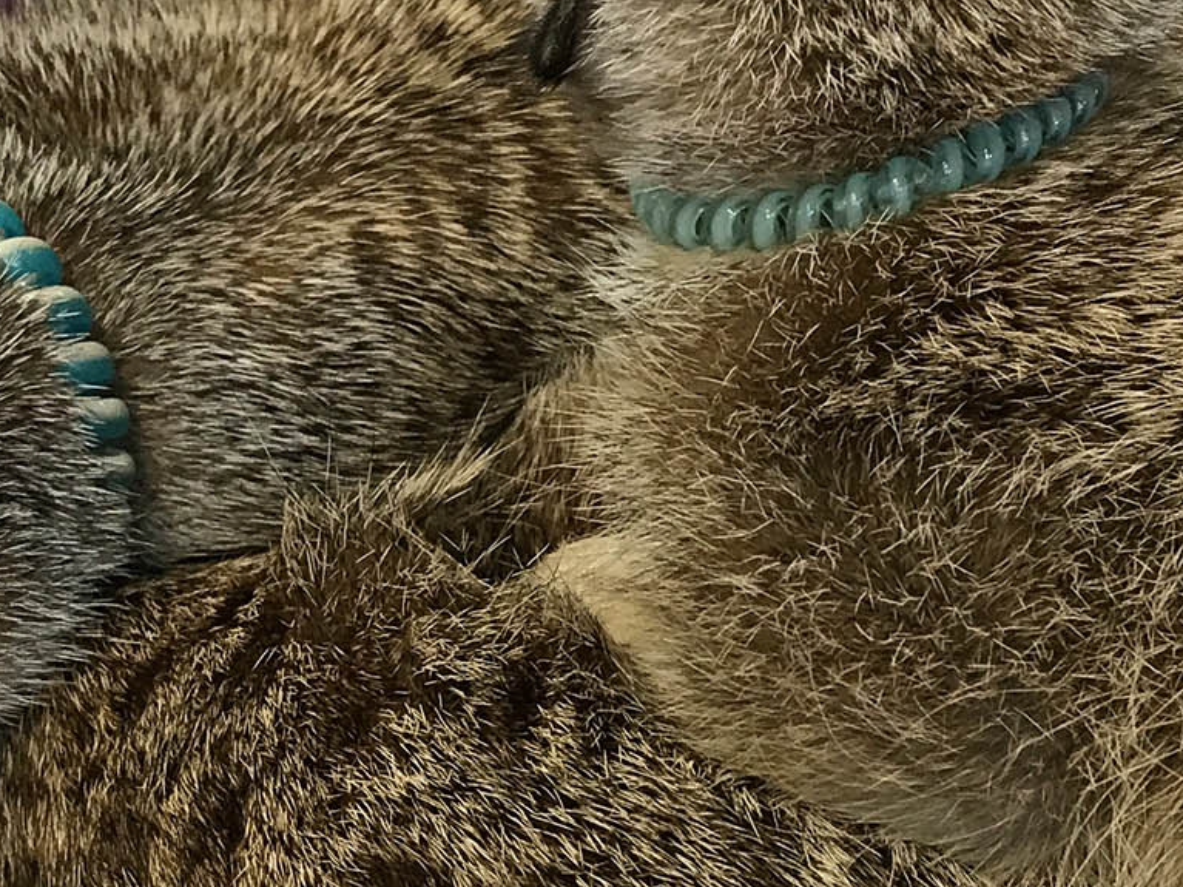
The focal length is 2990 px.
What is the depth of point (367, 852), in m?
0.319
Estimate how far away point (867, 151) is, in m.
0.344
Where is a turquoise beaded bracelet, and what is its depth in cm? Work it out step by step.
Pixel: (875, 181)
Opposite edges: (657, 238), (1098, 113)
Size in the image = √((1098 - 657)² + (238 - 113)²) = 458 px
True size ≈ 5.3 cm
Depth = focal length × true size / size in the image = 2990 × 5.3 / 458 = 34.6 cm
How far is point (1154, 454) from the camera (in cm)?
31.9
